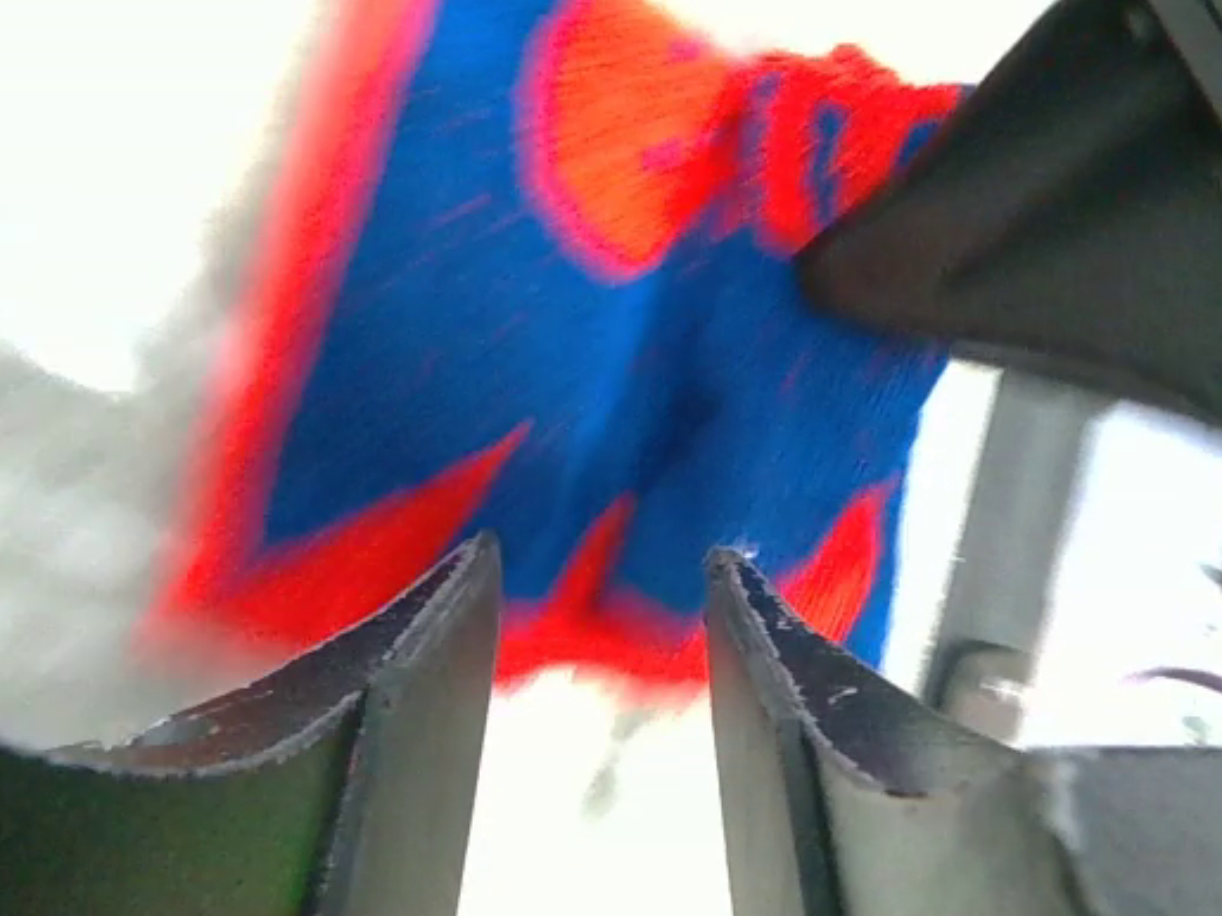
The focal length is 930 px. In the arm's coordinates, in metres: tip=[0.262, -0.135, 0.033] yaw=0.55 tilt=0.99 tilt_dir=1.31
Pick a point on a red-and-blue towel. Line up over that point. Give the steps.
Red-and-blue towel: pixel (530, 326)
Where the gripper would land: (511, 533)
Offset right in the picture ≈ 0.005 m
Offset up in the picture ≈ 0.035 m
Picture right, in the arm's axes = (cos(yaw), sin(yaw)) = (cos(0.55), sin(0.55)) = (0.853, 0.523)
Picture up, in the arm's axes = (-sin(yaw), cos(yaw)) = (-0.523, 0.853)
Move = offset right · picture right + offset up · picture up = 0.005 · (0.853, 0.523) + 0.035 · (-0.523, 0.853) = (-0.014, 0.032) m
New position = tip + move = (0.262, -0.135) + (-0.014, 0.032) = (0.248, -0.103) m
Length of the move = √((-0.014)² + 0.032²) = 0.035 m
Lined up already (within 0.02 m)? 0.035 ≥ 0.02, so no
